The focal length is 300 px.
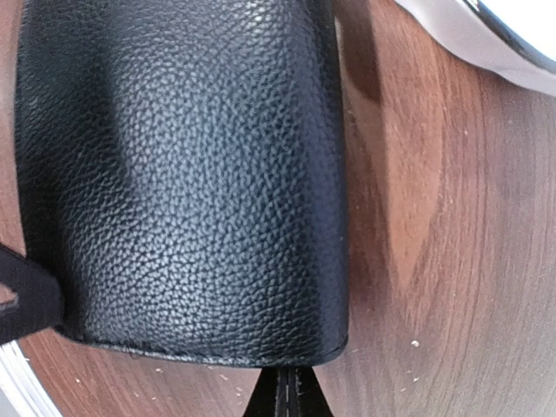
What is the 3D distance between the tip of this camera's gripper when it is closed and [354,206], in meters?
0.06

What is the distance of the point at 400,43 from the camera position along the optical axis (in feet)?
0.26

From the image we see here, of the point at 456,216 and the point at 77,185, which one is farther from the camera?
the point at 456,216

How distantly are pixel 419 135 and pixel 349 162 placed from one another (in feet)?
0.08

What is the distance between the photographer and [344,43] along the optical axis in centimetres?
8.2

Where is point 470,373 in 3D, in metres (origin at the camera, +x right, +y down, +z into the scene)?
(0.086, 0.076, 0.100)

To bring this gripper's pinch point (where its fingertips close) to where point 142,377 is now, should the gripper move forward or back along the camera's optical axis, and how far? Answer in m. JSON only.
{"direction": "forward", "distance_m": 0.034}

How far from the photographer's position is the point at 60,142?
0.206 ft

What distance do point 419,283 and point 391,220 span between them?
0.087ft

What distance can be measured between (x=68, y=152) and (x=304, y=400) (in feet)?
0.29

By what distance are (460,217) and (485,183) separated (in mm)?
15

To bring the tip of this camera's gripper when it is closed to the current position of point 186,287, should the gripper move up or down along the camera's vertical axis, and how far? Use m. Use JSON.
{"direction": "up", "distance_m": 0.035}

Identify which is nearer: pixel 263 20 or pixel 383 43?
pixel 263 20

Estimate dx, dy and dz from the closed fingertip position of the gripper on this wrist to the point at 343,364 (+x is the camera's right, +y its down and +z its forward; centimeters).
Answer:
(2.3, 0.9, 1.4)

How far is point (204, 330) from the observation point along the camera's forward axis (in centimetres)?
6.9

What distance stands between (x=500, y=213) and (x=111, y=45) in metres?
0.13

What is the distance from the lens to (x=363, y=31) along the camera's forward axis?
0.08 m

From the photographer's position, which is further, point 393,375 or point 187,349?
point 393,375

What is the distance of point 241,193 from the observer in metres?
0.07

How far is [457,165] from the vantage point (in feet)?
0.28

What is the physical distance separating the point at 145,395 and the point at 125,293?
0.11 metres

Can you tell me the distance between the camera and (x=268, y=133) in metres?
0.06

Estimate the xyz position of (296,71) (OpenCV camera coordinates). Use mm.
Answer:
(3, -30, 60)

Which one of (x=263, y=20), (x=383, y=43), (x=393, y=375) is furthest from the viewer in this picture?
(x=393, y=375)

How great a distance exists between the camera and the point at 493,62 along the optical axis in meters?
0.06

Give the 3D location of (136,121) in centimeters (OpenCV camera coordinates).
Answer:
(-3.5, -2.0, 6.3)

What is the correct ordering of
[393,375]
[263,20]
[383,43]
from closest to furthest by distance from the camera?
[263,20]
[383,43]
[393,375]
